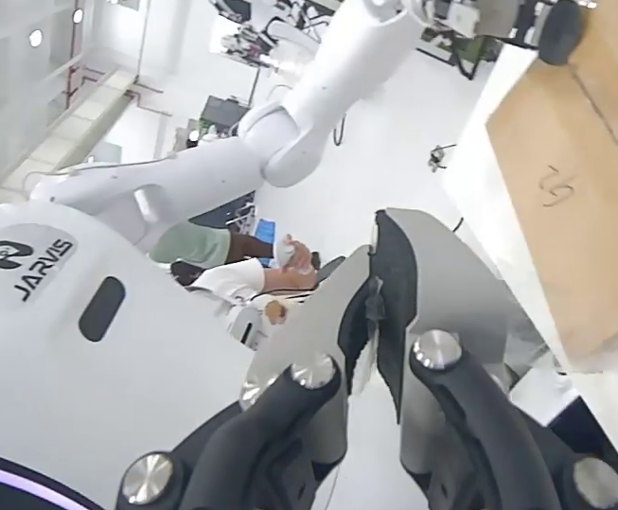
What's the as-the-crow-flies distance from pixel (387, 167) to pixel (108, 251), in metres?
2.574
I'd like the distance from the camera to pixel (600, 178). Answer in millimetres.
327
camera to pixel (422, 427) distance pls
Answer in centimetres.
8.3
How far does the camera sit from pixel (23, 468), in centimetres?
32.5
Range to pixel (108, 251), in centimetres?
44.0
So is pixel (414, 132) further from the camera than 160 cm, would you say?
Yes.
